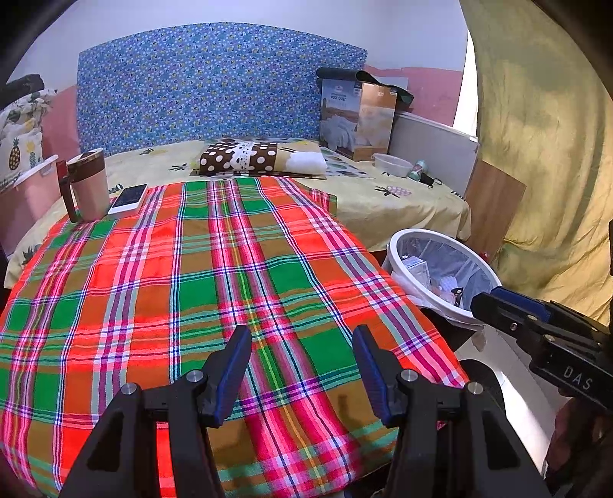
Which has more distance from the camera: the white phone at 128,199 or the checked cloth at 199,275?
the white phone
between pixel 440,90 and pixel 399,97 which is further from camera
pixel 399,97
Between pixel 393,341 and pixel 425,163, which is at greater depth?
pixel 425,163
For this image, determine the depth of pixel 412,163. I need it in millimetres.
1245 millimeters
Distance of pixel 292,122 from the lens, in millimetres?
1358 millimeters
